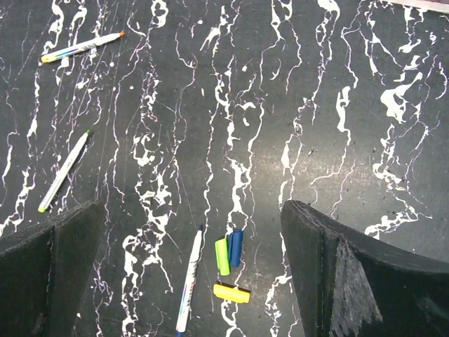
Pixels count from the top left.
Question: In the camera image, which way should you not move to go from the green-ended pen @ 63,171 toward the orange-yellow cap @ 231,293, right or left?
Answer: left

Question: If the green-ended pen @ 63,171 were nudged slightly leftward in the image, would it get farther sideways from the green cap @ 222,256?
Answer: yes

Question: If this photo is mirrored horizontally, which side of the orange-tipped pen @ 81,46 will the blue-ended pen @ 189,279 be on, right or left?
Answer: left

Question: If you push the orange-tipped pen @ 81,46 toward the centre of the photo, on which side of it are you, left or right?
Answer: left

